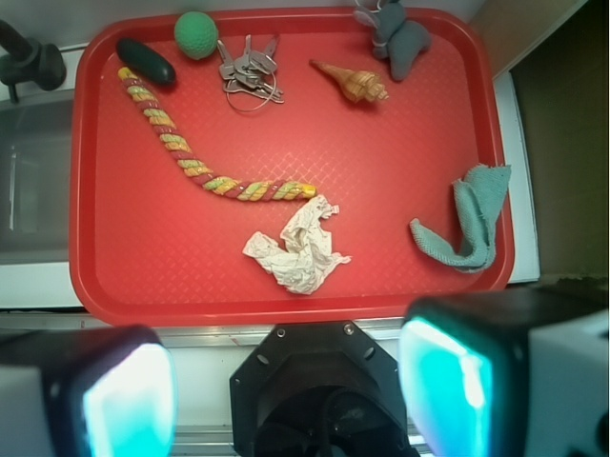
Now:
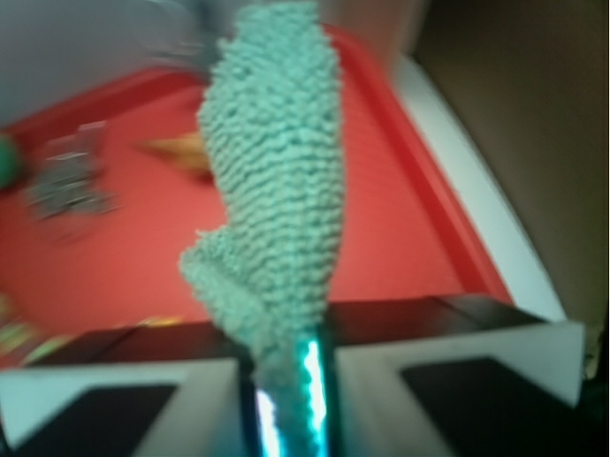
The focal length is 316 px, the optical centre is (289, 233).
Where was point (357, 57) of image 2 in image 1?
[477, 56]
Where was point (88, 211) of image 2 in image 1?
[265, 98]
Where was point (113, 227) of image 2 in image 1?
[282, 115]
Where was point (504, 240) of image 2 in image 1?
[521, 210]
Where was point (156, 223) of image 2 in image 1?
[311, 122]
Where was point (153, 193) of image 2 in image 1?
[313, 101]
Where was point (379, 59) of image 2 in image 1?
[491, 63]
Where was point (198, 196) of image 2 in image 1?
[343, 113]
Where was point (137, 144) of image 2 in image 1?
[309, 61]
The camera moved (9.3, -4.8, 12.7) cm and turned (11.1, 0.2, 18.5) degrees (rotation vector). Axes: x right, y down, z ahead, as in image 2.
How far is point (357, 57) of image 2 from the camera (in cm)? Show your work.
Same point in image 1: (477, 56)
Lens distortion: too large to triangulate
Depth ≈ 24.7 cm
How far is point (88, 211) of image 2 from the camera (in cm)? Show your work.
Same point in image 1: (265, 98)
Lens distortion: too large to triangulate
Depth ≈ 23.5 cm
